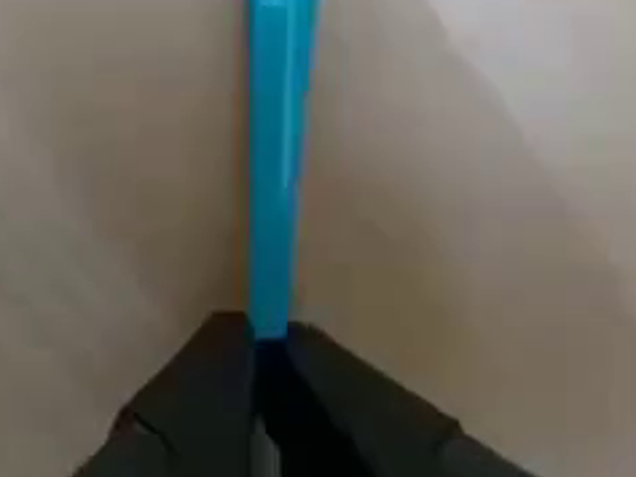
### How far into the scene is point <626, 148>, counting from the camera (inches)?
4.4 in

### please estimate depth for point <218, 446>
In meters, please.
0.069 m

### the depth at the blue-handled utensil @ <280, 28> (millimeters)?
98 mm

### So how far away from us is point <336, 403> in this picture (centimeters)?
7.9 cm

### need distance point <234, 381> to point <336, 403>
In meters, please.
0.010 m

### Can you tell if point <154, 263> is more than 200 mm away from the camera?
no

